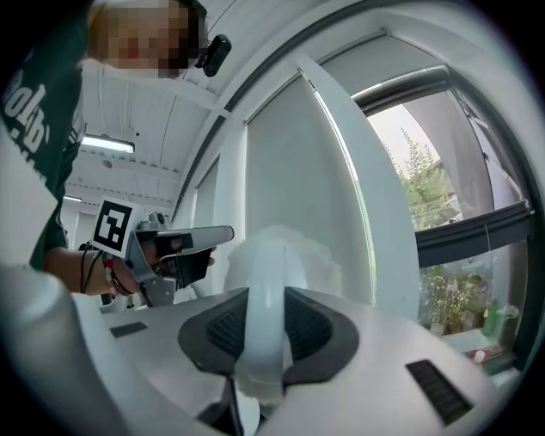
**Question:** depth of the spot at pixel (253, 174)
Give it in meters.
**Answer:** About 0.995 m from the camera.

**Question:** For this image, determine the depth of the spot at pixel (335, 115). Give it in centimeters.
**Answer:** Estimated at 33.6 cm.

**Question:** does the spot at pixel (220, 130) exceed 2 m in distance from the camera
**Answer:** no

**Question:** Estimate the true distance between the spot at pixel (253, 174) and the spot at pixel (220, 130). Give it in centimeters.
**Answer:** 103.7 cm

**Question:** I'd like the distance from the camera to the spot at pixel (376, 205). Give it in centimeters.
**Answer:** The depth is 24.0 cm.

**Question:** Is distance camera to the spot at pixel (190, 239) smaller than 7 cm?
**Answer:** no

